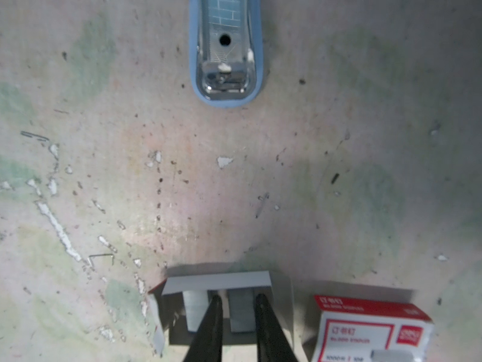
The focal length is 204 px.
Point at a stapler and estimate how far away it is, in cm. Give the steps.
Position in the image: (226, 53)
Edges: (189, 53), (262, 53)
Size in pixels = 262 - 189 = 73 px
True size: about 2.9 cm
Depth = focal length * true size / size in pixels = 204 * 2.9 / 73 = 8.1 cm
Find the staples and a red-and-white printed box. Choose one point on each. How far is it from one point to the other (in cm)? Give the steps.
Staples: pixel (240, 309), depth: about 9.5 cm
Red-and-white printed box: pixel (370, 332), depth: about 9.3 cm
Gap in the image plane: about 6.0 cm
Depth gap = 9.5 - 9.3 = 0.2 cm
Straight-line distance = sqrt(gap in the image plane^2 + depth gap^2) = sqrt(6.0^2 + 0.2^2) = 6.0 cm
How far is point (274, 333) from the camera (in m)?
0.070
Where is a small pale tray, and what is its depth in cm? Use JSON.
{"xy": [217, 279], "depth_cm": 9.9}
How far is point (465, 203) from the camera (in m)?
0.093
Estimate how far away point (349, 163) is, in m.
0.090
